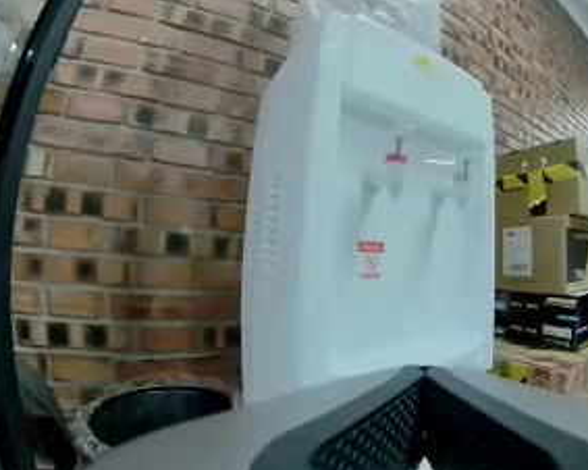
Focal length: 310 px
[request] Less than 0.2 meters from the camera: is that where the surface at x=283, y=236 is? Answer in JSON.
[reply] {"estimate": false}
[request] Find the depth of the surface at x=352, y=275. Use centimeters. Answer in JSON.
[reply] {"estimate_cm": 33.8}
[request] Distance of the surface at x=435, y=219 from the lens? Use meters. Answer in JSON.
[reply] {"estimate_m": 0.382}
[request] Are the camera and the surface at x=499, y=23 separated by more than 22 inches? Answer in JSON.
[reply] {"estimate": true}
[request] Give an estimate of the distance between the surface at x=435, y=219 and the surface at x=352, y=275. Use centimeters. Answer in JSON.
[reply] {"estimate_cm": 14.4}
